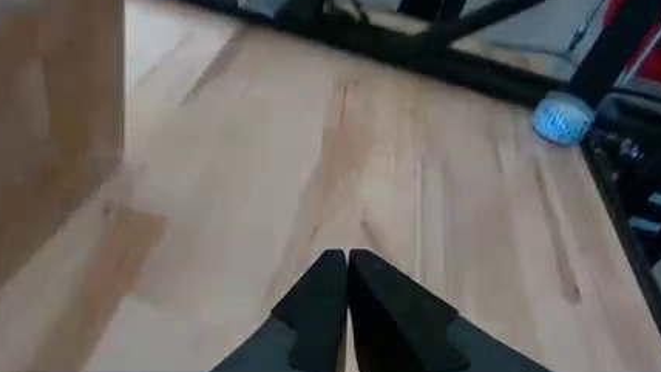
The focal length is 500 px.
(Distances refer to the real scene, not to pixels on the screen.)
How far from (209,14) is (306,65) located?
15.7cm

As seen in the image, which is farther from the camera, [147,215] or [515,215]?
[515,215]

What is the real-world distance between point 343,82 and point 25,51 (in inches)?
15.32

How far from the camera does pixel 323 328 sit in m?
0.069

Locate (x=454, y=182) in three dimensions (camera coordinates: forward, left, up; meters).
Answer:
(0.491, -0.119, 0.003)

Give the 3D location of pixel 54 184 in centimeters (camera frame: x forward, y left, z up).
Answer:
(31.4, 18.0, 0.1)

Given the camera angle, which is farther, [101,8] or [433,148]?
[433,148]

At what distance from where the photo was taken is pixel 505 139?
1.909 feet

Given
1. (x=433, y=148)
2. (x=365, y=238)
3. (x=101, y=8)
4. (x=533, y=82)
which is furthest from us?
(x=533, y=82)

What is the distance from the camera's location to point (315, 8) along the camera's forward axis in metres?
0.618

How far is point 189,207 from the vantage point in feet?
1.239

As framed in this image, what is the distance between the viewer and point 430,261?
0.400 meters

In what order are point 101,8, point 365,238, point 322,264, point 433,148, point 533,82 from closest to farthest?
point 322,264 < point 101,8 < point 365,238 < point 433,148 < point 533,82

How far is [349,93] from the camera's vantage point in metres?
0.574

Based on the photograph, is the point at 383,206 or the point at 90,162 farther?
the point at 383,206

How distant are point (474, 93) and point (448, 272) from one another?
1.091ft

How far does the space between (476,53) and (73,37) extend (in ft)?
1.929

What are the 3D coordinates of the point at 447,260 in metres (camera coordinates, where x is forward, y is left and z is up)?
(0.407, -0.093, -0.059)

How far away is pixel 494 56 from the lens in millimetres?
735

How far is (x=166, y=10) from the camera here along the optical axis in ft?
2.038

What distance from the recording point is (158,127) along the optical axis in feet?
1.447

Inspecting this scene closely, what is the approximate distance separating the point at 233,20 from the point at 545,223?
0.445 m
